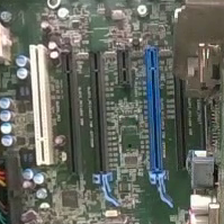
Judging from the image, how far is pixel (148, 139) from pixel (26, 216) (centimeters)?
Estimated: 10.7 cm.
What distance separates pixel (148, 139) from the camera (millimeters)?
The depth is 334 mm.
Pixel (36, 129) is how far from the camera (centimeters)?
The camera is 33.2 cm from pixel (36, 129).
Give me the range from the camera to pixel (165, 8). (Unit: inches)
About 13.4 in from the camera.
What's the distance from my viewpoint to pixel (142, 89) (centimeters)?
Looks like 33.7 cm.
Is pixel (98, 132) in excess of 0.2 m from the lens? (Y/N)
Y
